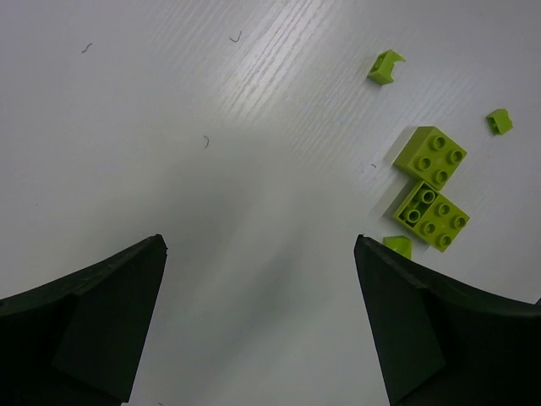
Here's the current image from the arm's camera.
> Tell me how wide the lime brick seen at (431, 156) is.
Close to 1.4 inches.
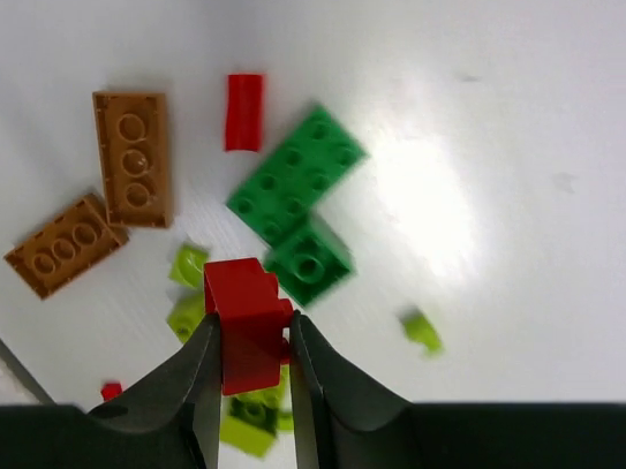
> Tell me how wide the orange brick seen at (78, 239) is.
Close to 1.2 inches.
